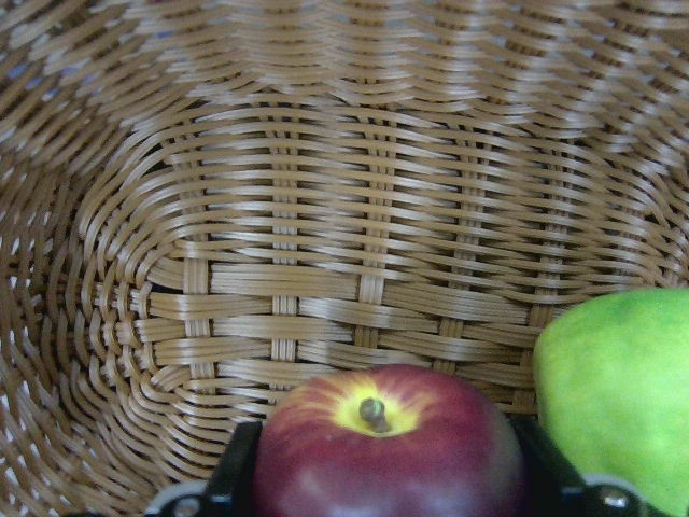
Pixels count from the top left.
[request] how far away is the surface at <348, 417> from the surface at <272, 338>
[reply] 2.2in.
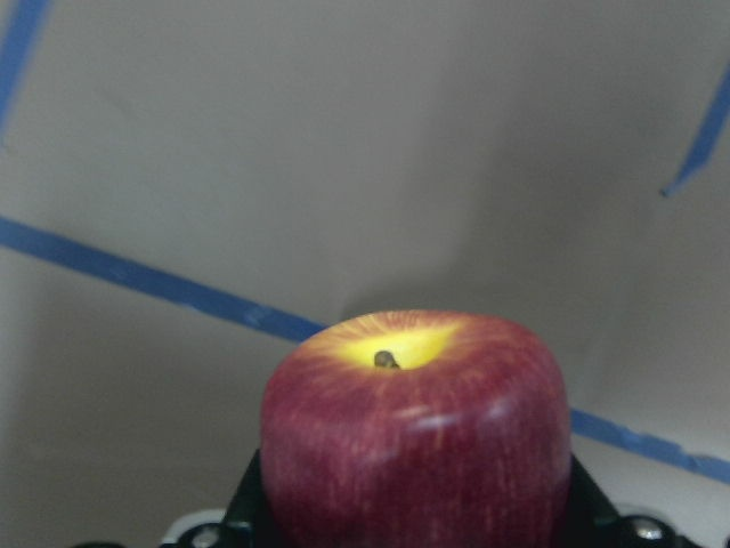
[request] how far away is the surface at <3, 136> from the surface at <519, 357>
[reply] 7.0in.
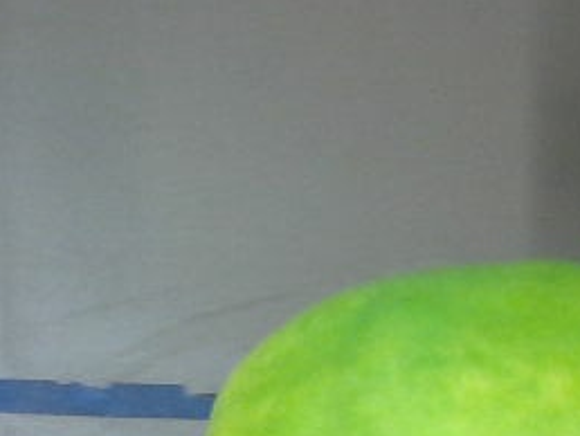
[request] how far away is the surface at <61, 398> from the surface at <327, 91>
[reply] 4.5in.
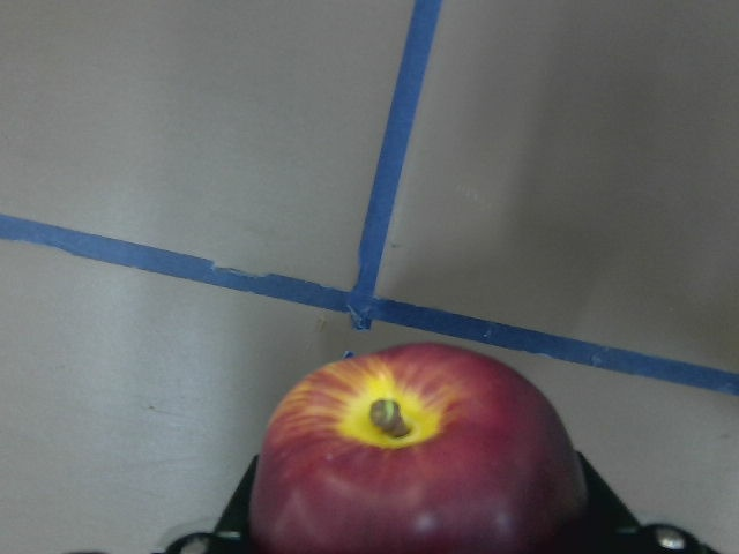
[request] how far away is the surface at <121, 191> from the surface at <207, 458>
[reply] 4.7in.
